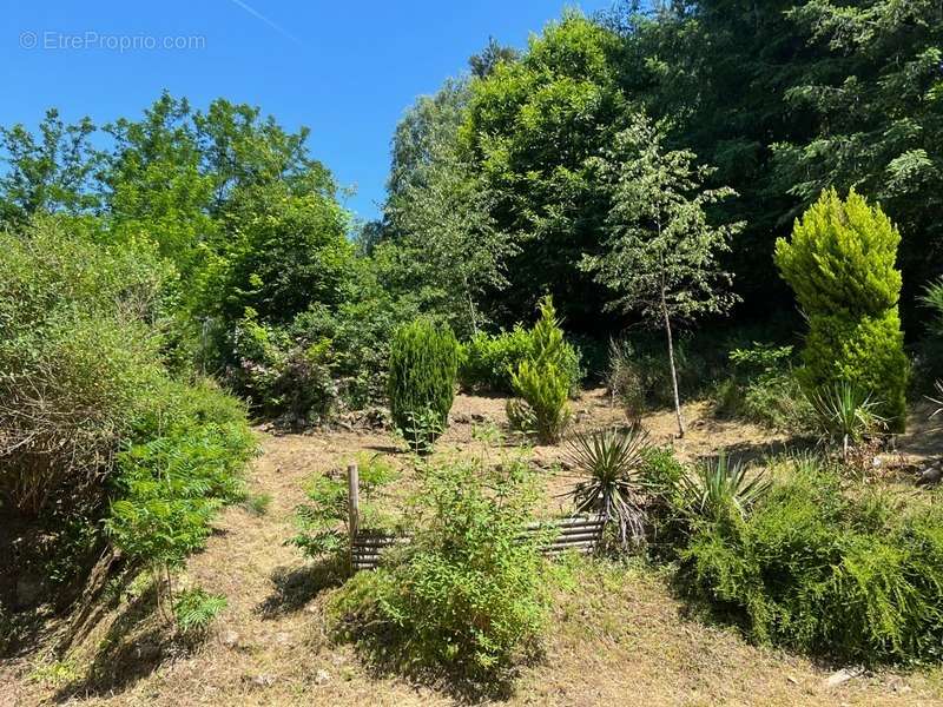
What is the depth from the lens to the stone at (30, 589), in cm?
563.7
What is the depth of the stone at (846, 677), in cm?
382.6
